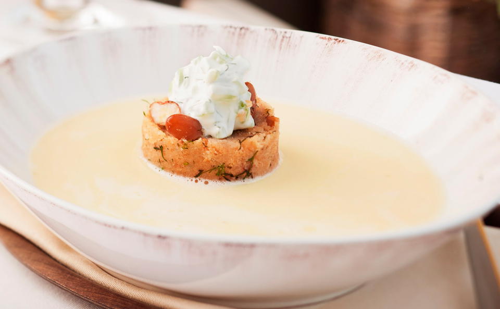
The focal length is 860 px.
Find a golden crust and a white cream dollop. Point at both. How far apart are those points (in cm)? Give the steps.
Golden crust: at (216, 150), depth ≈ 37.4 cm
White cream dollop: at (214, 93), depth ≈ 36.7 cm
Difference across the image ≈ 2.4 cm
Depth difference = 37.4 - 36.7 = 0.7 cm
Straight-line distance = √(difference across the image² + depth difference²) = √(2.4² + 0.7²) = 2.5 cm
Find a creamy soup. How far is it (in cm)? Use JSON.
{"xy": [275, 203], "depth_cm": 36.2}
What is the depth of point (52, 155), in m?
0.402
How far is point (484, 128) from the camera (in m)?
0.359
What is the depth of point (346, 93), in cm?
43.9
